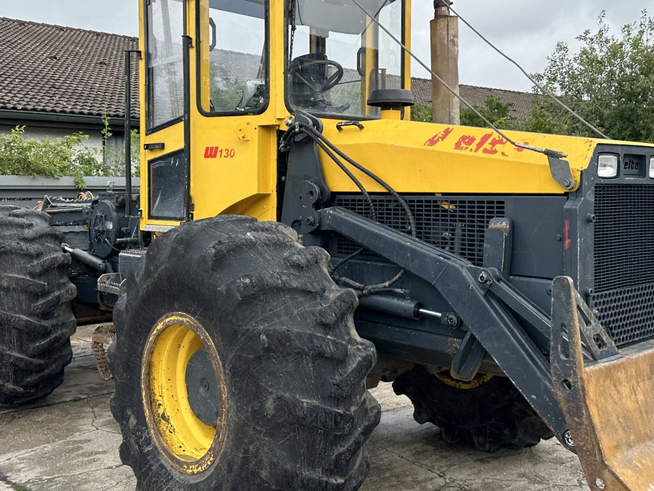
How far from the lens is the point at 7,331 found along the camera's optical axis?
527 cm

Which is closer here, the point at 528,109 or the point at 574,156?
the point at 574,156

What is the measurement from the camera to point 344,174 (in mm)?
4043

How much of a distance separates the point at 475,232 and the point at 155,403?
163 centimetres

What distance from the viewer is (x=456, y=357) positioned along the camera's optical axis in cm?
355

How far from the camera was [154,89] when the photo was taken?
195 inches

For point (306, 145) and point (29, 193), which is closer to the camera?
point (306, 145)

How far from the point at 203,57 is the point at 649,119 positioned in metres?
15.5

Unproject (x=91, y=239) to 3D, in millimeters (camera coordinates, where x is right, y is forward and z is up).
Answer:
(-1830, 6272, 49)

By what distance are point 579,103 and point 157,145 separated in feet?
50.4

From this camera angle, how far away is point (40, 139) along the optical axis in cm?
1510

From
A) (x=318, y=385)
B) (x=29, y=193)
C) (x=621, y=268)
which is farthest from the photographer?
(x=29, y=193)

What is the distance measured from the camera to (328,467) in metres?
3.00

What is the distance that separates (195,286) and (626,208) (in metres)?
1.94

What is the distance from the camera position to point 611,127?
716 inches

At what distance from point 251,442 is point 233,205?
5.25 ft

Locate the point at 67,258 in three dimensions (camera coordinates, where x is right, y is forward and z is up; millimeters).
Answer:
(-1760, 5464, -88)

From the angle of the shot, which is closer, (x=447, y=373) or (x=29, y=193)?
(x=447, y=373)

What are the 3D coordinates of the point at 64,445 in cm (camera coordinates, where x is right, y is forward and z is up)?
(-159, 494, -121)

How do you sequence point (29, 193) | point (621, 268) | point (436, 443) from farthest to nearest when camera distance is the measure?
point (29, 193)
point (436, 443)
point (621, 268)

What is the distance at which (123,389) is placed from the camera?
3704mm

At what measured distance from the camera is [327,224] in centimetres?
404

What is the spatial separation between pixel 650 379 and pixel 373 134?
5.55 ft
